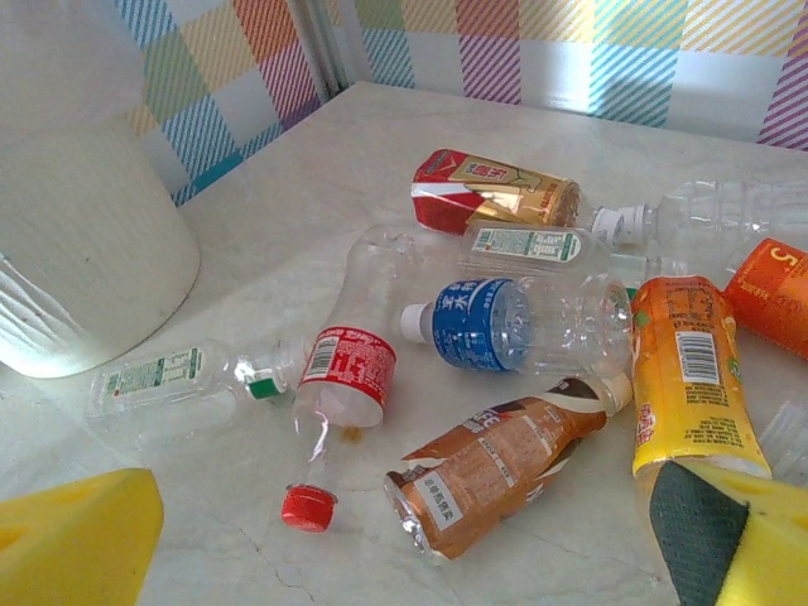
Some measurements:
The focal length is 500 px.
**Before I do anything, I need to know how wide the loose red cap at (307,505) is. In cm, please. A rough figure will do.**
3 cm

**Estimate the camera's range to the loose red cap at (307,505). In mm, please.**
288 mm

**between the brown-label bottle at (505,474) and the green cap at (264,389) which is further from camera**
The green cap

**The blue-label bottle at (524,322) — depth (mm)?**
306 mm

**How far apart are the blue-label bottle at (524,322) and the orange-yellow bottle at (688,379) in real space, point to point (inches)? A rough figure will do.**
4 in

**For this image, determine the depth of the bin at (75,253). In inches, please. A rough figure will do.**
16 in

